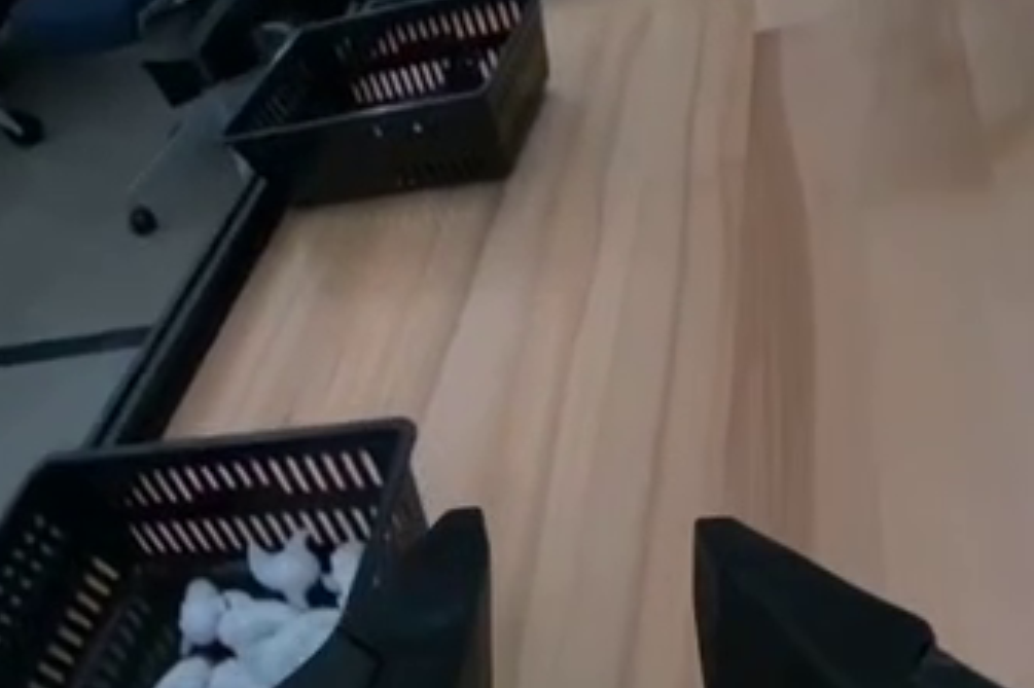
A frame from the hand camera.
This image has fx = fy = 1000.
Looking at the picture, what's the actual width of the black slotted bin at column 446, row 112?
approx. 0.162 metres
